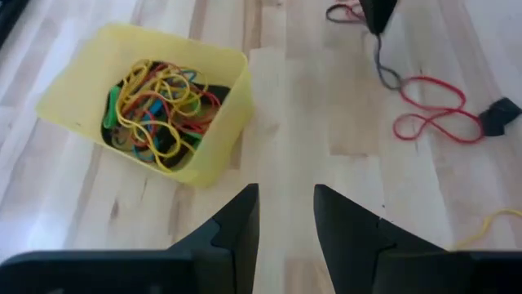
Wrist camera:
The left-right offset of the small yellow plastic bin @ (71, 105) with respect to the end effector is 236 millimeters left.
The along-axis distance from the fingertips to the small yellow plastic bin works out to 208 millimeters.
